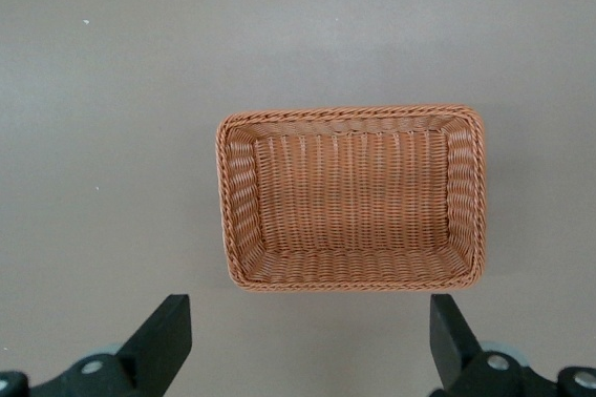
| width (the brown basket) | 23.8 cm |
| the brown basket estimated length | 33.6 cm |
